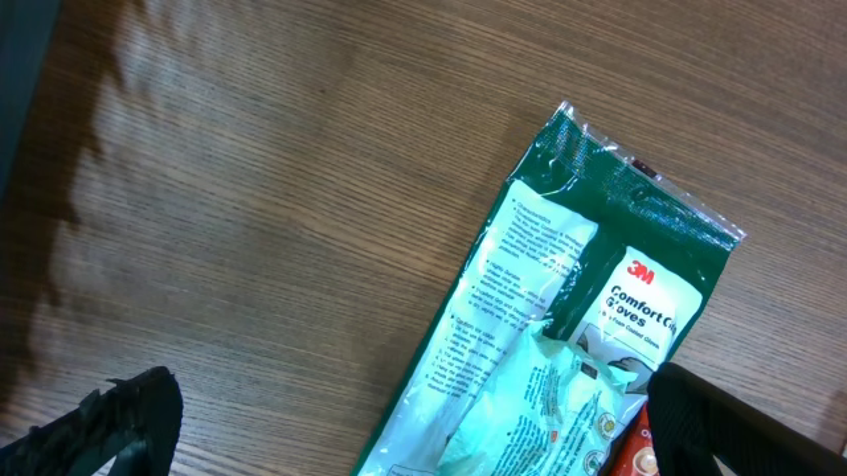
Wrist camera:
(1) Is the packet seen at 596,229 located on the left relative to the gripper in this image? Write 1 for yes and 0 for no.
Solution: 0
(2) Would the gripper still be short of the packet seen at 596,229 after advancing 20 centimeters in the direction it points? Write 1 for yes and 0 for no.
Solution: 0
